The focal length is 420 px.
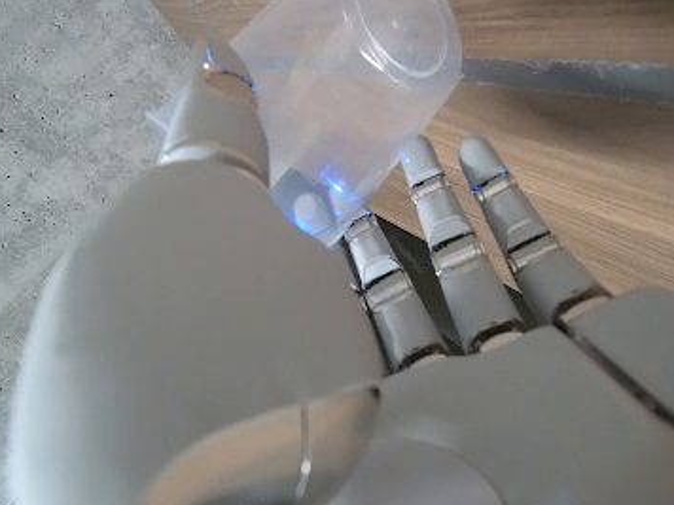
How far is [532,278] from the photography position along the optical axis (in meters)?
0.110

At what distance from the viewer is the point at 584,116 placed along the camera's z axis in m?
0.220

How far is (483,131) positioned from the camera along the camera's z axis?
29.7 cm

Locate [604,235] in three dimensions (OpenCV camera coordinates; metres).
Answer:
(0.183, -0.011, 0.276)

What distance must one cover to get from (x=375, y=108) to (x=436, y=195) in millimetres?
34

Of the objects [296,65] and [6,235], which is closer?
[296,65]

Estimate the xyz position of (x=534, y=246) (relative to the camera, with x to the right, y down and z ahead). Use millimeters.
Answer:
(56, -1, 115)

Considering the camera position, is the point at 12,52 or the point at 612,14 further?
the point at 12,52

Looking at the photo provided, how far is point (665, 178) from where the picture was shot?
8.17 inches

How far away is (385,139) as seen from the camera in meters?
0.140

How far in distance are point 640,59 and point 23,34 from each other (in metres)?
0.817

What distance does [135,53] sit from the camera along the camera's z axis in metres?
0.755

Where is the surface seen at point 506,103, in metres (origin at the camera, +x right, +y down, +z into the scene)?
(0.107, -0.086, 0.259)

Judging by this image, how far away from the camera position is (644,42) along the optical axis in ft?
0.556

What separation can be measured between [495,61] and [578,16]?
0.059m

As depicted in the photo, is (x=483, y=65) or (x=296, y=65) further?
(x=483, y=65)

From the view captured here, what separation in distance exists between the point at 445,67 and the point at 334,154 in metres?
0.049

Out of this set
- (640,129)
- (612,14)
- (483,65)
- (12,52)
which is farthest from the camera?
(12,52)

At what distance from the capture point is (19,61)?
684mm

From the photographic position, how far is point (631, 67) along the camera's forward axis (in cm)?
18.1

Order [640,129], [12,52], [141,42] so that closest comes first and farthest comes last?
[640,129] < [12,52] < [141,42]

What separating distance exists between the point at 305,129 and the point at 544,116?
0.579 ft

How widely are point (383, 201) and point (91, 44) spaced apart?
54.2 cm
